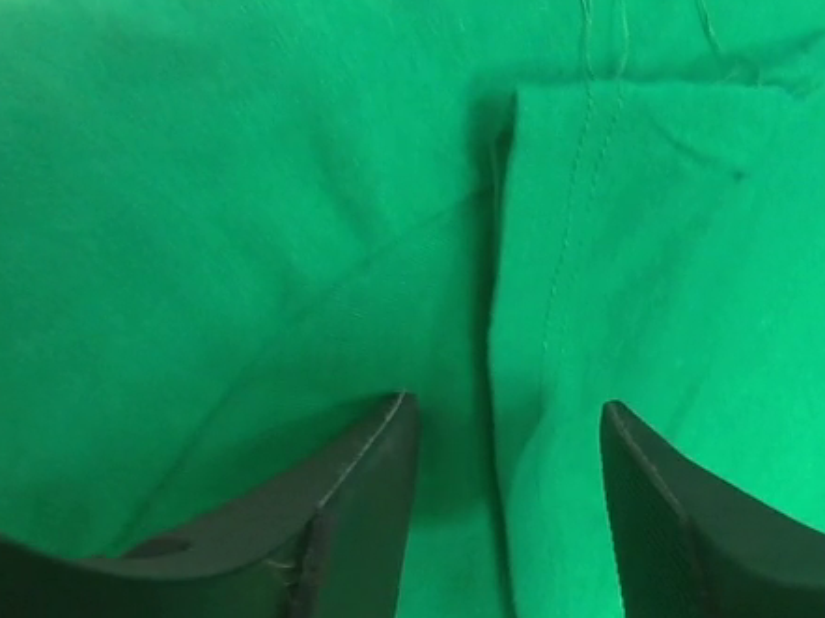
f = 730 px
**Question:** Horizontally speaking, is the green t-shirt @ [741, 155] right of the tool tip? Answer yes or no.
**Answer:** yes

**Question:** If the gripper moves 3.7 inches in the direction it points, is it still short of the green t-shirt, or not? Answer yes or no.
**Answer:** no

